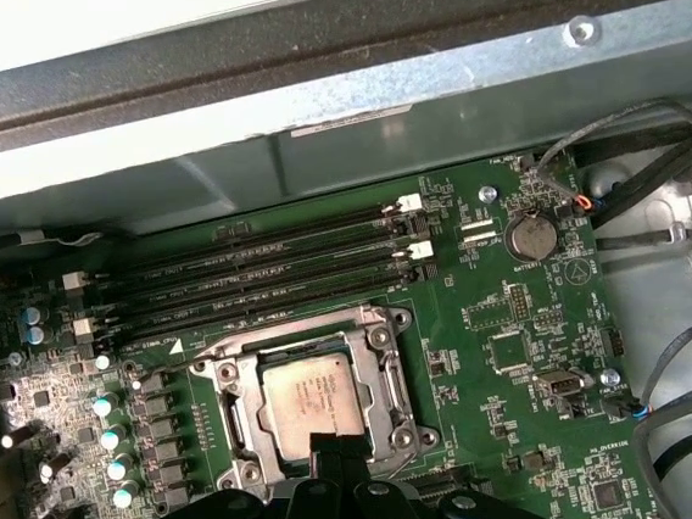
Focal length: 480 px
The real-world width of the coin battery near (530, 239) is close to 0.9 in.
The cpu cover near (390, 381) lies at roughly 8.4 in from the camera.
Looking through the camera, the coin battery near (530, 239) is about 8.5 in away.
